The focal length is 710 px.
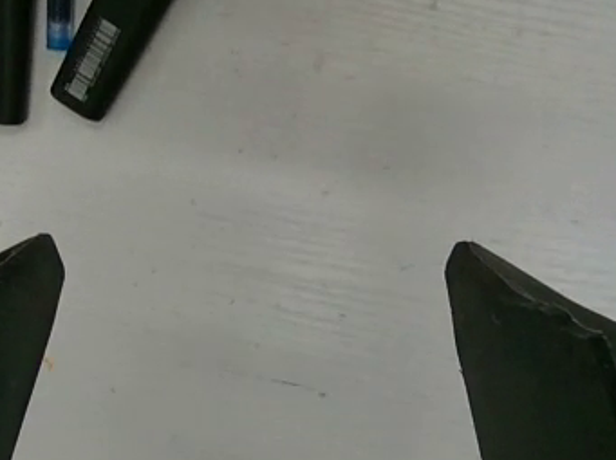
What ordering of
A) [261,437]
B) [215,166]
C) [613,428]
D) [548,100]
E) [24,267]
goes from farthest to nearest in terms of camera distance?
[261,437]
[215,166]
[548,100]
[24,267]
[613,428]

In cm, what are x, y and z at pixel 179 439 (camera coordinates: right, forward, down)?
(-5.5, 30.8, 8.9)

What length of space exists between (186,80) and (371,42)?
73 millimetres

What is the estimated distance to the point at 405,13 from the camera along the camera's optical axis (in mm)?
256

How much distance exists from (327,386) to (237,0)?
0.158 metres

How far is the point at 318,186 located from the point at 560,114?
9.3 centimetres

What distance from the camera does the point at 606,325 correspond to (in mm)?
103

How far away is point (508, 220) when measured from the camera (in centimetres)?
26.8

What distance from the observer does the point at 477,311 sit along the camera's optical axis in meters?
0.136

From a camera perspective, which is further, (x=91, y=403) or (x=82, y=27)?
(x=91, y=403)

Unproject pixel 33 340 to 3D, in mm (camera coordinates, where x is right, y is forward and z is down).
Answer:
(-54, 138, 21)

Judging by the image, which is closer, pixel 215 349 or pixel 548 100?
pixel 548 100

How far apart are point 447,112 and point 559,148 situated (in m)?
0.043

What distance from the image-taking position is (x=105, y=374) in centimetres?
30.6

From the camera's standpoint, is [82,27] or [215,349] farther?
[215,349]

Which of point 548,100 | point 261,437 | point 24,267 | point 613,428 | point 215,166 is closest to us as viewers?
point 613,428

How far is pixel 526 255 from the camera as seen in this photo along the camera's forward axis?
0.887 feet

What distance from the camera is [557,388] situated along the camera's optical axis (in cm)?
9.8

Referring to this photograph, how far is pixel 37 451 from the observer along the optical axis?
0.319 metres

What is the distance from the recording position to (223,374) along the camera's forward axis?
0.298 metres

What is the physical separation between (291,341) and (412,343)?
0.048 m

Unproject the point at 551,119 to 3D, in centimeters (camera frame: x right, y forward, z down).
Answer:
(8.9, 25.8, -4.0)
